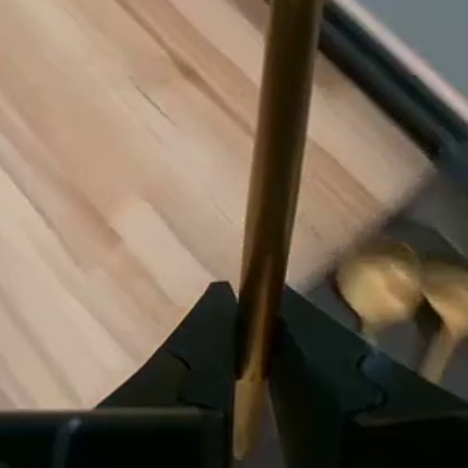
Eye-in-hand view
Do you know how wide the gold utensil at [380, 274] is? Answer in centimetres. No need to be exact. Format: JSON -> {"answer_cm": 4}
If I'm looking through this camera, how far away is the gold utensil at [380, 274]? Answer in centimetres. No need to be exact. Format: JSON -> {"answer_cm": 24}
